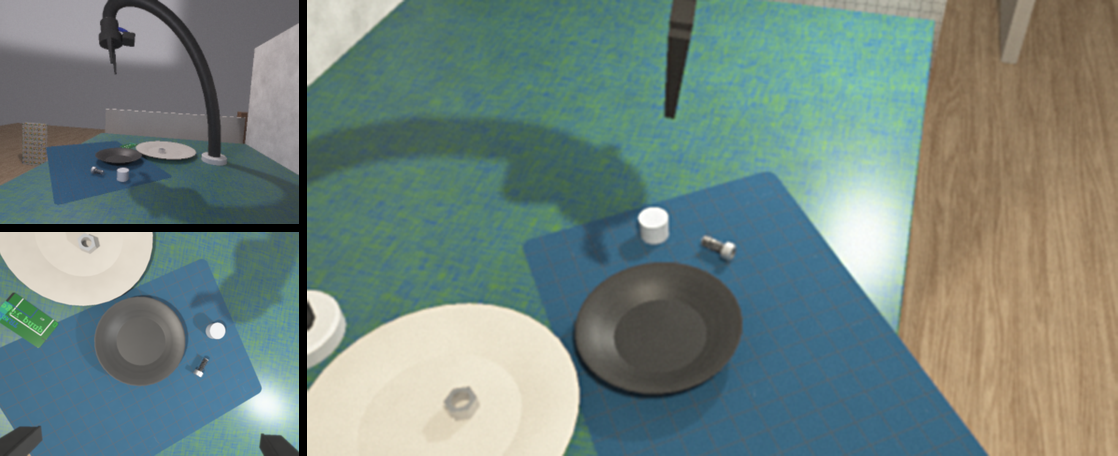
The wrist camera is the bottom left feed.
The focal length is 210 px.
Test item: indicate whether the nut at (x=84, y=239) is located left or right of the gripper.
Left
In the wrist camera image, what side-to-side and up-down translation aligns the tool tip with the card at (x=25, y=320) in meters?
0.249 metres left and 0.026 metres up
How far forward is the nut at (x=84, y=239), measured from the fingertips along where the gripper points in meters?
Approximately 0.304 metres
